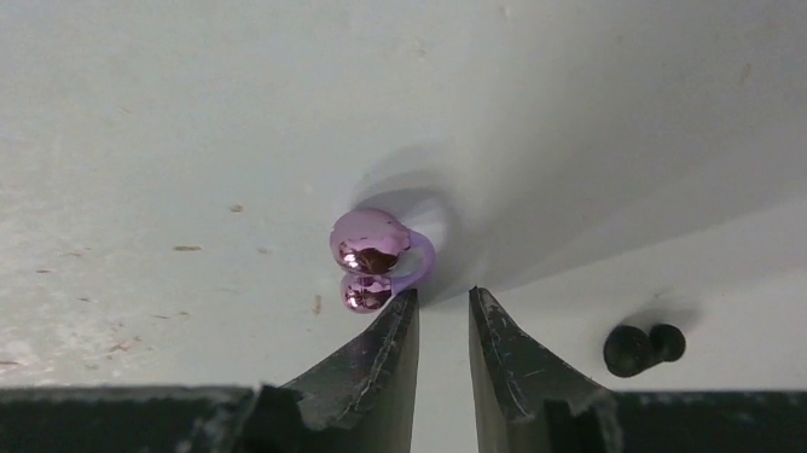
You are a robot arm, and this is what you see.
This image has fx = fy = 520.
Please report the distance between the lens and the lilac earbud near (x=370, y=237). Roughly is fine.
5 in.

Say how far the tool tip is from the black earbud near (x=637, y=350). Roughly is fine.
3 in.

Need to know: does aligning with the lilac earbud near (x=370, y=237) require a leftward move of the jaws? (yes/no)
Yes.

